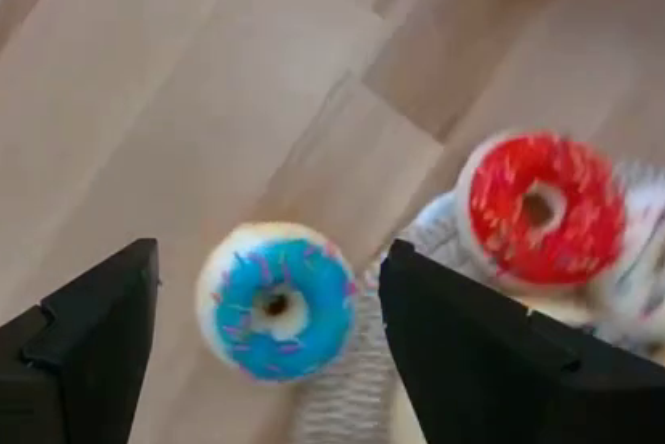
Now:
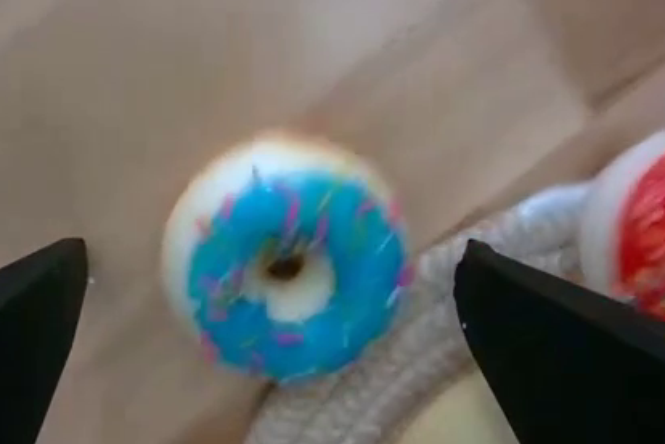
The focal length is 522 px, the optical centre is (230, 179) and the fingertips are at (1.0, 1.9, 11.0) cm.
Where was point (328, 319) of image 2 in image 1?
[312, 330]
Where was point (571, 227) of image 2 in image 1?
[452, 223]
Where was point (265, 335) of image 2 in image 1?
[276, 353]
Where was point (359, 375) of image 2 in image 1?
[352, 365]
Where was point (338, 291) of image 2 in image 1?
[311, 310]
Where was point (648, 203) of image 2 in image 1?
[481, 192]
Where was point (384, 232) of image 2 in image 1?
[326, 265]
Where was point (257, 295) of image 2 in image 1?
[263, 328]
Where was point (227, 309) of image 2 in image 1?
[247, 343]
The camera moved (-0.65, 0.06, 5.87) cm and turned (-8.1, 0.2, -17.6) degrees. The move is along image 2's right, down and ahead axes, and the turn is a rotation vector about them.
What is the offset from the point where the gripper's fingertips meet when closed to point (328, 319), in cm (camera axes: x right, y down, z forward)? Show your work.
Same point in image 1: (312, 330)
Lens distortion: small
Corrected for the turn = (312, 330) rotated by (8.1, -0.2, 17.6) degrees = (271, 270)
Shift in x = 271 - 328 = -57 px
Pixels from centre = 271 - 230 = 41 px
Depth = (focal length × move right - pixels from centre × move ahead) / shift = (522 × (-0.65) - 41 × 5.87) / (-57) = (-339.3 - 240.67) / (-57) = -579.97 / (-57) = 10.2 cm
Right of the camera = (x - centre x) × depth / focal length = (328 - 230) × 10.2 / 522 = 1.9 cm
Down from the camera = (y - centre y) × depth / focal length = (319 - 179) × 10.2 / 522 = 2.7 cm
Offset = (right, down, depth) - fingertips = (1.9, 2.7, 10.2) - (1.0, 1.9, 11.0) = (0.9, 0.8, -0.8) cm
Between the fingers? yes
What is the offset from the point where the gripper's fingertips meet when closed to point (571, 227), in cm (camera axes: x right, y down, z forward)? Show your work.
Same point in image 1: (452, 223)
Lens distortion: small
Corrected for the turn = (452, 223) rotated by (8.1, -0.2, 17.6) degrees = (435, 214)
Shift in x = 435 - 571 = -136 px
Pixels from centre = 435 - 230 = 205 px
Depth = (focal length × move right - pixels from centre × move ahead) / shift = (522 × (-0.65) - 205 × 5.87) / (-136) = (-339.3 - 1203.35) / (-136) = -1542.65 / (-136) = 11.3 cm
Right of the camera = (x - centre x) × depth / focal length = (571 - 230) × 11.3 / 522 = 7.4 cm
Down from the camera = (y - centre y) × depth / focal length = (227 - 179) × 11.3 / 522 = 1.0 cm
Offset = (right, down, depth) - fingertips = (7.4, 1.0, 11.3) - (1.0, 1.9, 11.0) = (6.4, -0.9, 0.3) cm
Between the fingers? no
